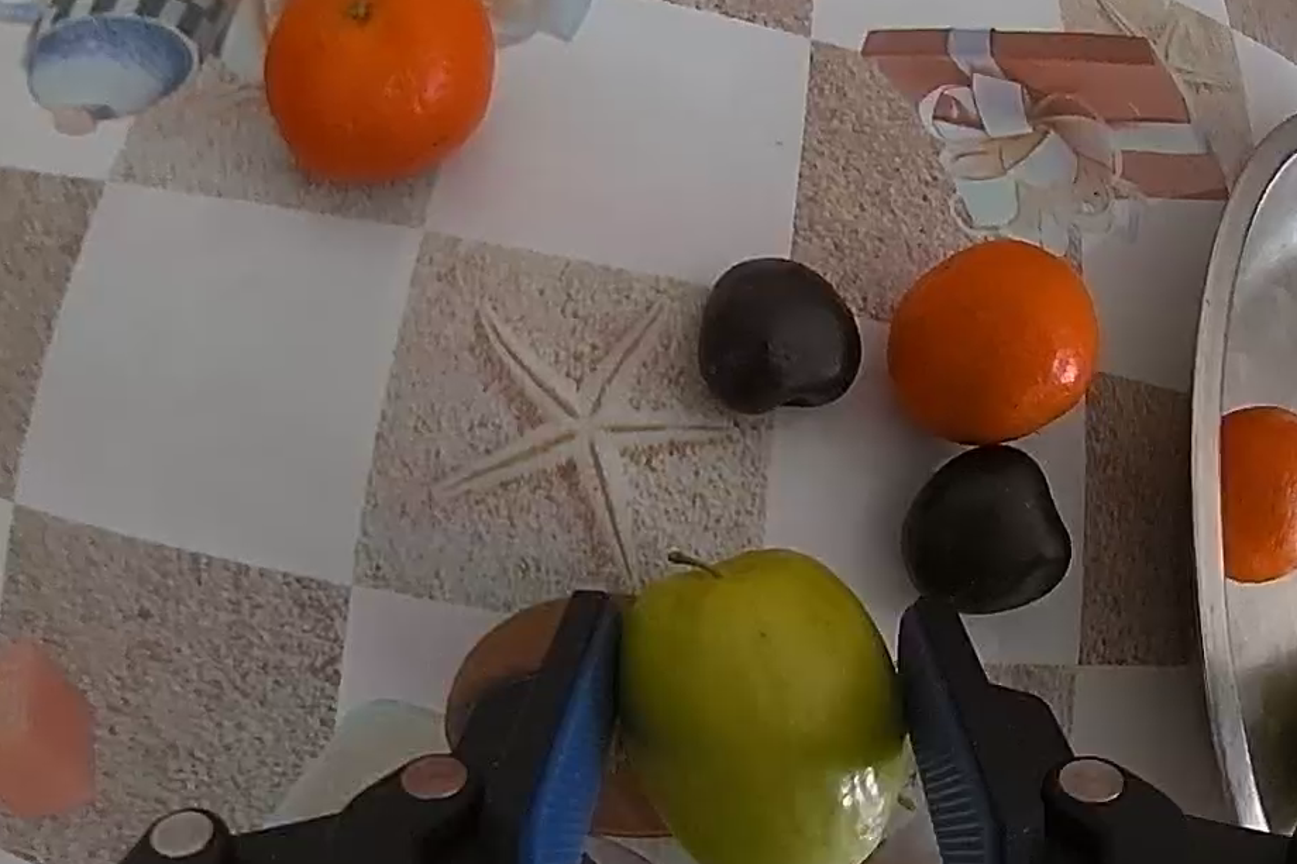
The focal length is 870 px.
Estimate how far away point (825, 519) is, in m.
0.15
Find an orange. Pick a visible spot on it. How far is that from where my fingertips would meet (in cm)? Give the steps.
Where the fingertips would meet: pixel (749, 612), depth ≈ 13.1 cm
Orange: pixel (990, 351), depth ≈ 13.2 cm
Forward = object depth - fingertip depth = 13.2 - 13.1 = 0.1 cm
Right of the fingertips ≈ 3.8 cm
Down from the fingertips ≈ -4.0 cm
Straight-line distance = √(forward² + right² + down²) = √(0.1² + 3.8² + (-4.0)²) = 5.5 cm
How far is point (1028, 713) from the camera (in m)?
0.09
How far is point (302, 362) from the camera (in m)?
0.13
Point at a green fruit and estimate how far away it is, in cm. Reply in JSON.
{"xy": [763, 733], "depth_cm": 10.1}
